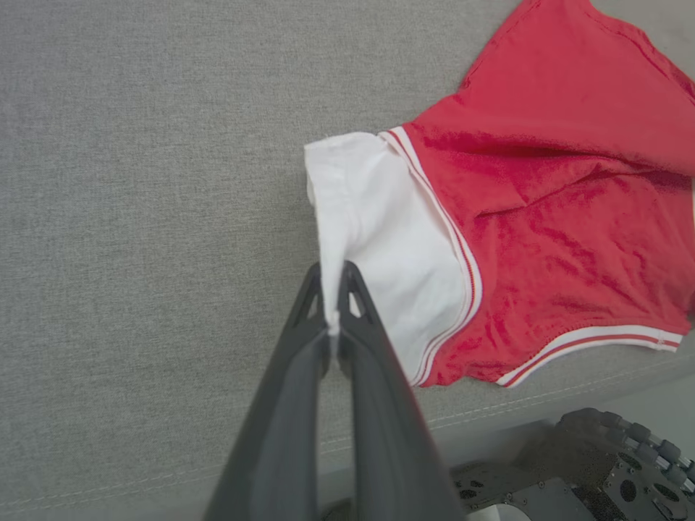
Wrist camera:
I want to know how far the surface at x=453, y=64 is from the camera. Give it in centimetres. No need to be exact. 26 cm
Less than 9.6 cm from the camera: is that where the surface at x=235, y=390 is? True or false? False
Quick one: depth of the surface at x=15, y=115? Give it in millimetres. 176 mm
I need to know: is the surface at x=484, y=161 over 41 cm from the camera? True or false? False
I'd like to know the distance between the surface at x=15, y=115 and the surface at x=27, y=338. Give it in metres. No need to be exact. 0.13 m
